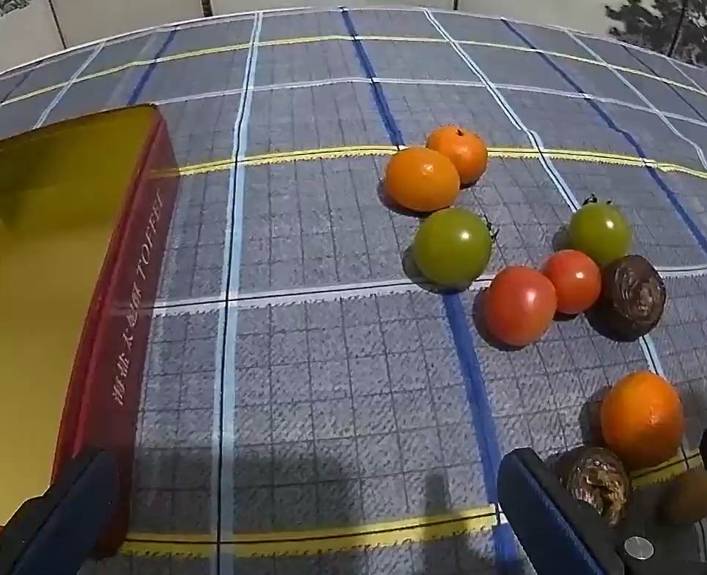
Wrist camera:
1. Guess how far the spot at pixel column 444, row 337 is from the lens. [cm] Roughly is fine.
19cm
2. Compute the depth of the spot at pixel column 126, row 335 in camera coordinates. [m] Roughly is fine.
0.16m
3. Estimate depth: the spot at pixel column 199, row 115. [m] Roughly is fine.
0.31m
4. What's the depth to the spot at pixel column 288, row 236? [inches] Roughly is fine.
9in
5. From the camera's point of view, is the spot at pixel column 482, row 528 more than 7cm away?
yes
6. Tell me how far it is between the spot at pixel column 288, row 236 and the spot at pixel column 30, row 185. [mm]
195mm
